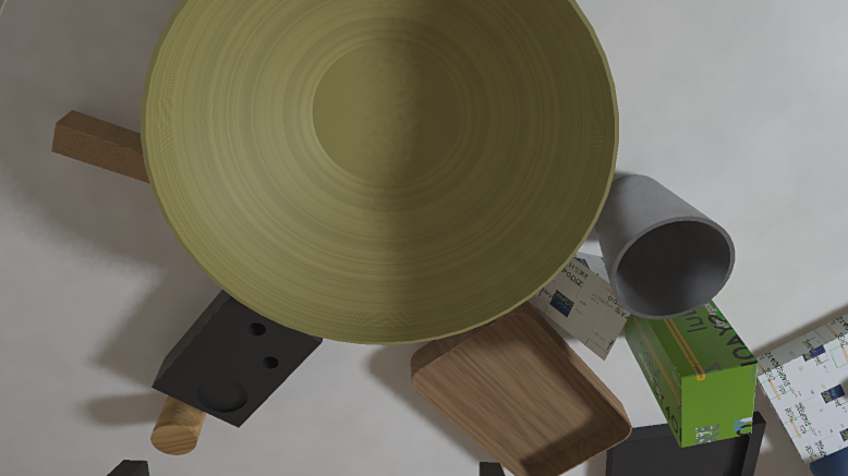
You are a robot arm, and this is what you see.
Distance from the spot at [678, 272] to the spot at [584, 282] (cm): 6.6
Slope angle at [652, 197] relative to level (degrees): 82
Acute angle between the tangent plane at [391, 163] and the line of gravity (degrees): 90
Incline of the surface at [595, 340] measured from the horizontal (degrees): 51
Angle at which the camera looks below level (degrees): 58
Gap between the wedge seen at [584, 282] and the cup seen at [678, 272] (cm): 1.0
